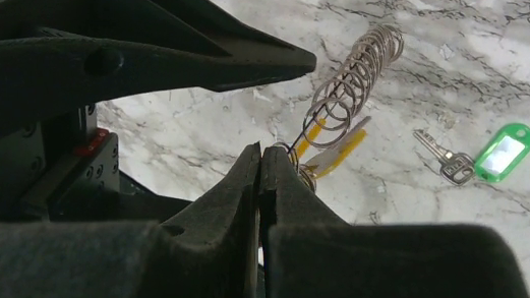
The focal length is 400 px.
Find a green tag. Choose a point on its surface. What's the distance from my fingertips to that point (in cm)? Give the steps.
Where the fingertips would meet: pixel (264, 151), depth ≈ 14.9 cm
Green tag: pixel (515, 140), depth ≈ 27.2 cm
Forward = object depth − fingertip depth = 27.2 − 14.9 = 12.3 cm
Right of the fingertips ≈ 16.6 cm
Down from the fingertips ≈ 0.8 cm
Distance = √(forward² + right² + down²) = √(12.3² + 16.6² + 0.8²) = 20.7 cm
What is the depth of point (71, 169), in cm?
15.7
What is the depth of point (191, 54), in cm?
11.5
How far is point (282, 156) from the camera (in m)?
0.127
